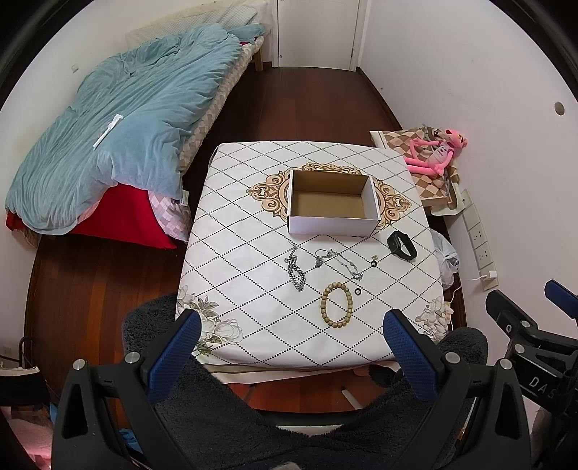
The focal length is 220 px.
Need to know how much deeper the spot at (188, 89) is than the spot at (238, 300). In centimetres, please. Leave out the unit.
17.5
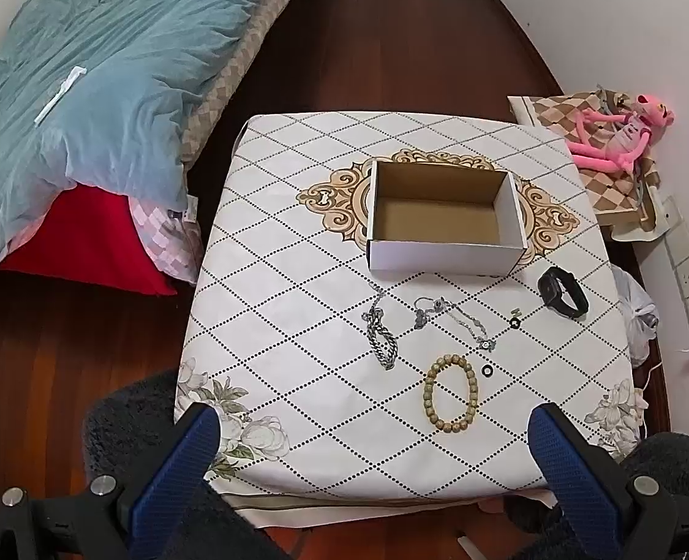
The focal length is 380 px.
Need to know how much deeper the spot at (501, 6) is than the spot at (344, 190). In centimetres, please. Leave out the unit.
113.2
